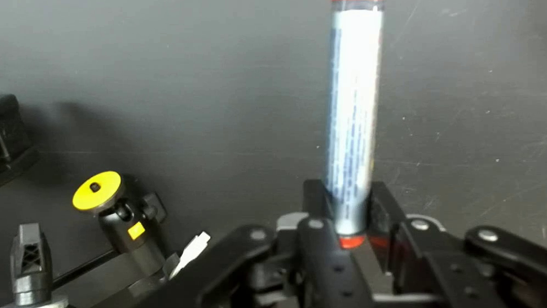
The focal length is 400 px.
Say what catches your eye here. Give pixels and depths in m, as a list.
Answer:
- yellow-topped mount (98,191): 0.269 m

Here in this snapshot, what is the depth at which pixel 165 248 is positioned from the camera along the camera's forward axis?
32.9 centimetres

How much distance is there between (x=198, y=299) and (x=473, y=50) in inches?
10.44

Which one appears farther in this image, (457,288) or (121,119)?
(121,119)

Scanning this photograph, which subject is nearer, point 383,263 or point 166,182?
point 383,263

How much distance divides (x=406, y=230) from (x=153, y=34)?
22.0 cm

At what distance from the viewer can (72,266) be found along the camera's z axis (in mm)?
335

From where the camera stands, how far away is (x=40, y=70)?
11.10 inches

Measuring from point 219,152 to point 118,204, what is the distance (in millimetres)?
80

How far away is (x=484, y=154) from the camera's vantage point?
0.999ft

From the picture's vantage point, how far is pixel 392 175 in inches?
12.18

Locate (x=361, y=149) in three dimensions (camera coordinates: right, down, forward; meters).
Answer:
(0.033, -0.002, 0.153)

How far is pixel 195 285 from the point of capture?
0.097 metres

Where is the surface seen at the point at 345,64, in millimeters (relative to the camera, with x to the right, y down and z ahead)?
(26, -32, 145)

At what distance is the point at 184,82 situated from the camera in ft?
0.937

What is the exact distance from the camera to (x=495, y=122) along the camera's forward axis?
29.7 centimetres

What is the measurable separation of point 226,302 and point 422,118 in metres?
0.236

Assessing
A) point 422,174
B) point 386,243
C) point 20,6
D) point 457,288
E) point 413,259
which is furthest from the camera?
point 422,174
